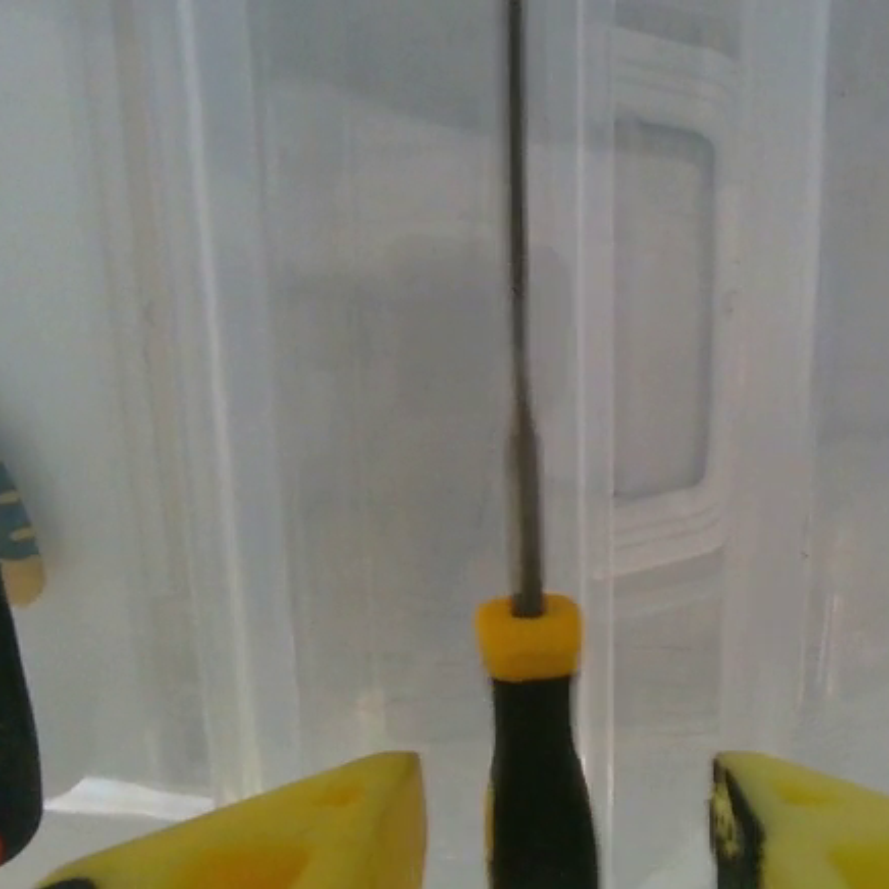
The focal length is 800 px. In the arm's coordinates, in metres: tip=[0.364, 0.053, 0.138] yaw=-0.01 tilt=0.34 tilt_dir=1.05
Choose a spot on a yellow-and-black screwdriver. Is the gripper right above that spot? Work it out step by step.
Yellow-and-black screwdriver: pixel (541, 837)
Going straight down, the gripper lands at: (562, 790)
Gap right in the image ≈ -0.003 m
Gap up in the image ≈ -0.006 m
Image right, in the arm's axes = (cos(yaw), sin(yaw)) = (cos(-0.01), sin(-0.01)) = (1.000, -0.010)
Image up, in the arm's axes = (-sin(yaw), cos(yaw)) = (0.010, 1.000)
Move = gap right × image right + gap up × image up = -0.003 × (1.000, -0.010) + (-0.006) × (0.010, 1.000) = (-0.003, -0.006) m
New position = tip + move = (0.364, 0.053) + (-0.003, -0.006) = (0.361, 0.047) m
Distance to move = √((-0.003)² + (-0.006)²) = 0.007 m
Lined up (within 0.02 m)? 0.007 < 0.02, so yes
